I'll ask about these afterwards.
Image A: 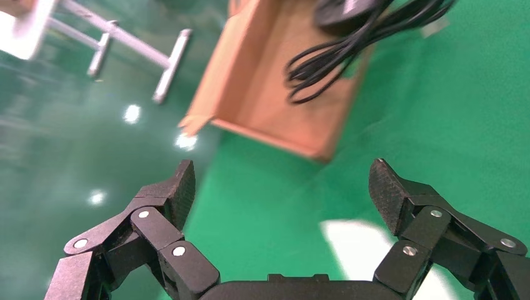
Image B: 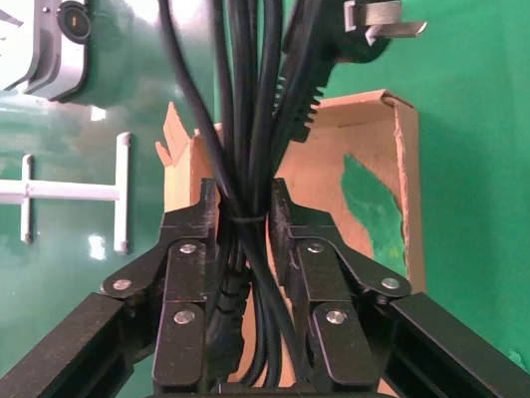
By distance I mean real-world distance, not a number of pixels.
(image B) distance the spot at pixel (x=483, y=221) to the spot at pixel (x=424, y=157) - 56mm
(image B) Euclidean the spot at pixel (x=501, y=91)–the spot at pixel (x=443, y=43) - 54mm
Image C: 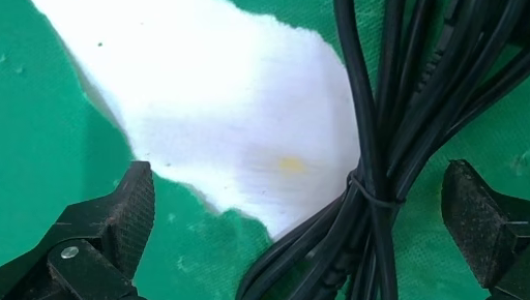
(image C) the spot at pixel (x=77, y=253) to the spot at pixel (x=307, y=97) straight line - 95mm
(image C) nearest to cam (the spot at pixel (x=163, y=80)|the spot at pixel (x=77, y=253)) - The spot at pixel (x=77, y=253)
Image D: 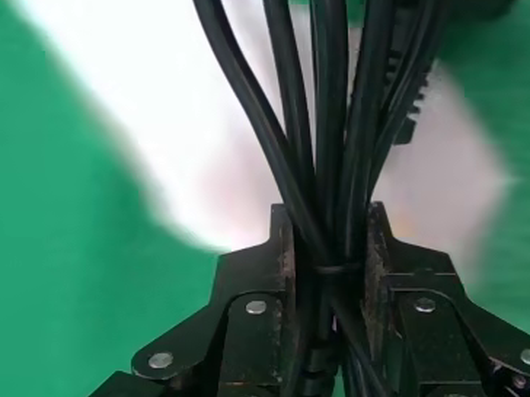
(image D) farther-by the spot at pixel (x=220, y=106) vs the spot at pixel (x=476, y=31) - 26mm
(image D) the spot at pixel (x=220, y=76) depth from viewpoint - 195mm
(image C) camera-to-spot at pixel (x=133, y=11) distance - 169mm
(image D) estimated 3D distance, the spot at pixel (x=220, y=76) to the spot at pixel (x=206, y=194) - 38mm
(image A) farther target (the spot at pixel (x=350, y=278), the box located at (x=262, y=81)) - The box located at (x=262, y=81)
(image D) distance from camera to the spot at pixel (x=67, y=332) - 237mm
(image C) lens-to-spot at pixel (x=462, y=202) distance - 140mm
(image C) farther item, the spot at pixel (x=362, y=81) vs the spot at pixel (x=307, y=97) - The spot at pixel (x=307, y=97)
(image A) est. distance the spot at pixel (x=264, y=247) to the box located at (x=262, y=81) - 254mm
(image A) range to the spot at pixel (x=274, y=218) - 381mm
